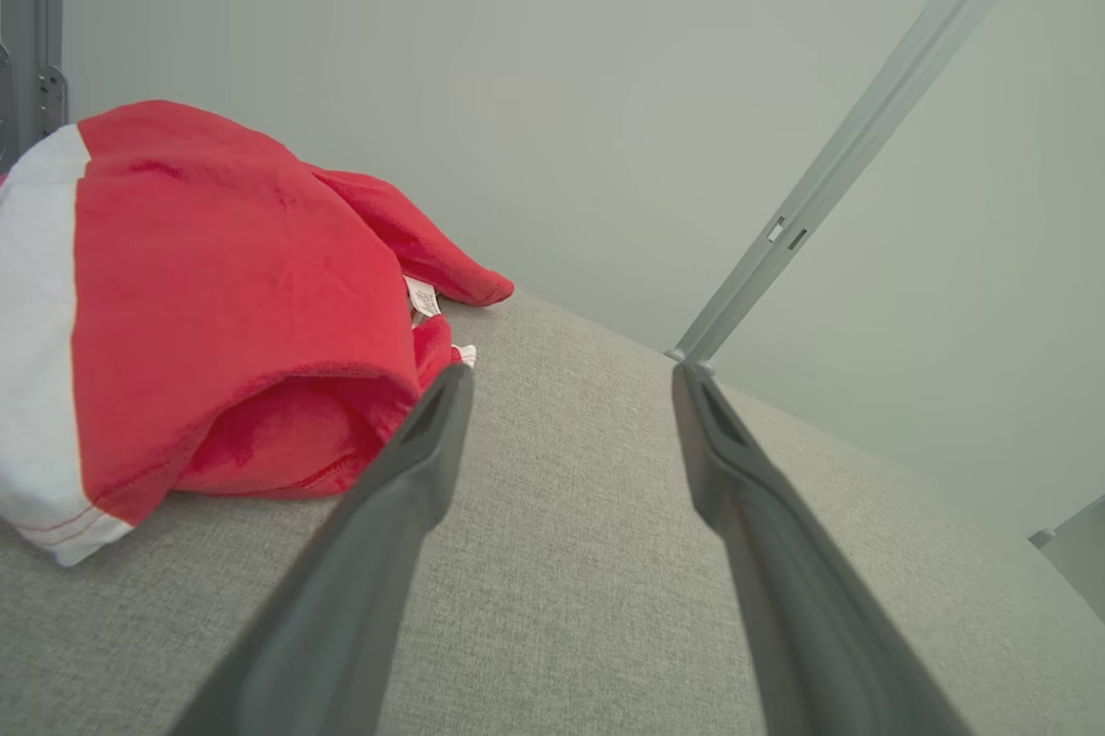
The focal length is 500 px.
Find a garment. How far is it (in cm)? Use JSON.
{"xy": [184, 354], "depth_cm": 16.0}
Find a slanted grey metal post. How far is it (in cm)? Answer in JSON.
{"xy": [789, 226], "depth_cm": 73.6}
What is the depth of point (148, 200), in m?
0.207
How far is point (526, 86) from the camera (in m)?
0.643
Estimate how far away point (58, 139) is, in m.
0.244
